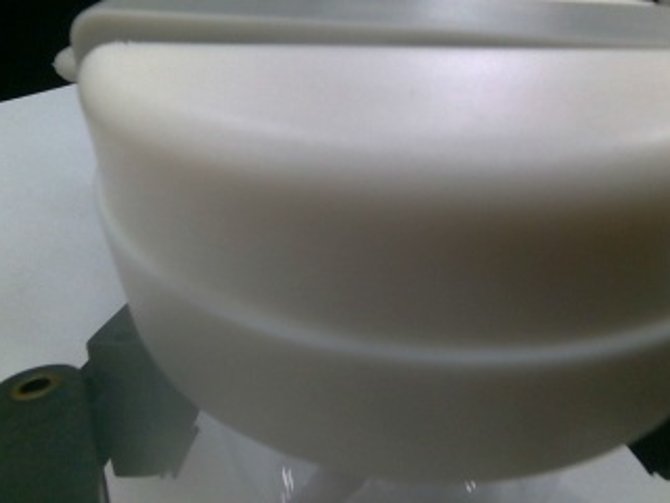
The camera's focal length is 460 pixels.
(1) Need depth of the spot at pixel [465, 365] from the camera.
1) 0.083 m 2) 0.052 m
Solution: 2
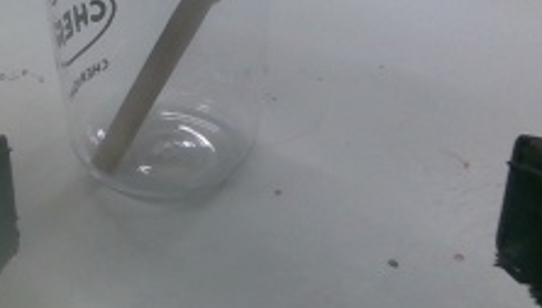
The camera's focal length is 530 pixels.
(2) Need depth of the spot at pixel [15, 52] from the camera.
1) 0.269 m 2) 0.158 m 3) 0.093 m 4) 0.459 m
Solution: 1
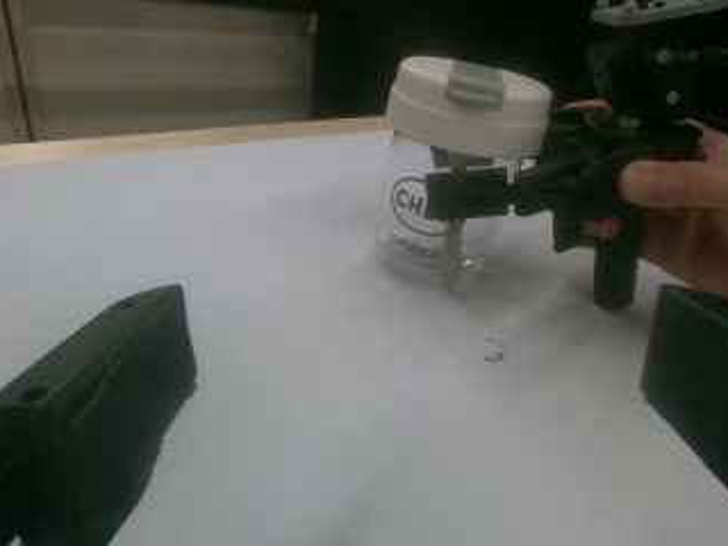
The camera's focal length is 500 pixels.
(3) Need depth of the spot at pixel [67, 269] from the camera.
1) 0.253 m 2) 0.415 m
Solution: 1
